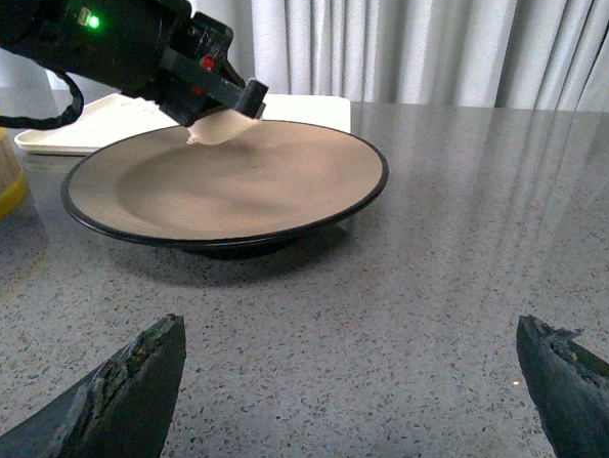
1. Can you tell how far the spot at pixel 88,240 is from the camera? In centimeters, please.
29.6 cm.
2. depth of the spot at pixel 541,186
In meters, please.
0.387 m.
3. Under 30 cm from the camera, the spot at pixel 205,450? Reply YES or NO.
YES.
